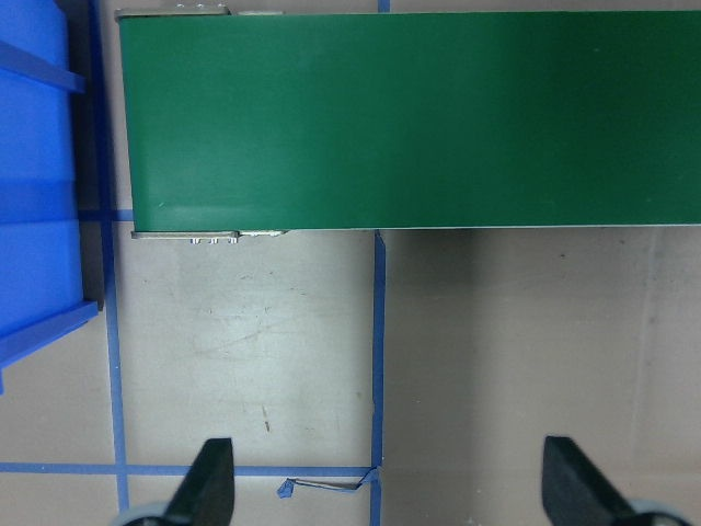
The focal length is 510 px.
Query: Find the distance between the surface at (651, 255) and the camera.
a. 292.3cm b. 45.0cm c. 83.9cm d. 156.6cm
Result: b
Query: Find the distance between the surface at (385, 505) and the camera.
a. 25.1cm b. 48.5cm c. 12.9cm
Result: b
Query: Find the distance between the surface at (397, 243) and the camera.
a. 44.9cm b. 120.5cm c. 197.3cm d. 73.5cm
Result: a
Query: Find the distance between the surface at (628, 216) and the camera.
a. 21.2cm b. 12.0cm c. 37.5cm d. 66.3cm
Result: c
